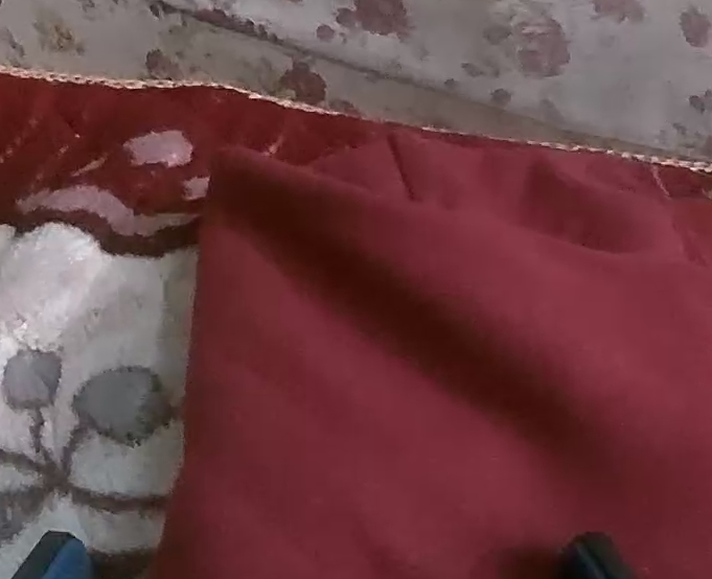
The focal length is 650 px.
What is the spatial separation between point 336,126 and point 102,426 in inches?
7.27

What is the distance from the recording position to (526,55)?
28.2cm

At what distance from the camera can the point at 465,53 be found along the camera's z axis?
28.6 cm

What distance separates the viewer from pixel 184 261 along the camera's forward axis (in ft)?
0.67

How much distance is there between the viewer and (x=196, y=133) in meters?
0.27

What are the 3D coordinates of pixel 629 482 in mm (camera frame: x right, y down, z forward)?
(55, 37, 116)

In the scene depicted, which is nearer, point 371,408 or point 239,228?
point 371,408

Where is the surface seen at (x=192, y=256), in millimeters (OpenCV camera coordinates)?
(-54, -11, 208)

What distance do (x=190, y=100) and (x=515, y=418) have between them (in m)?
0.23

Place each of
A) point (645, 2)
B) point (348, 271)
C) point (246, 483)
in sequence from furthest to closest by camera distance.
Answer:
point (645, 2)
point (348, 271)
point (246, 483)

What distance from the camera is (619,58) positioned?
0.28m

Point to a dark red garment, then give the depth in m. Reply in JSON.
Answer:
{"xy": [597, 393], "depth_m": 0.128}

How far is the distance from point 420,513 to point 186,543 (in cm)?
4.3

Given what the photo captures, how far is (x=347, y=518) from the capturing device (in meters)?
0.11

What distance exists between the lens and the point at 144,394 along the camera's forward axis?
0.16 metres

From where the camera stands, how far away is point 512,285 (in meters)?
0.15

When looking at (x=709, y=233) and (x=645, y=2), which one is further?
(x=645, y=2)

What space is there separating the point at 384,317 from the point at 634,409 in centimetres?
6.0
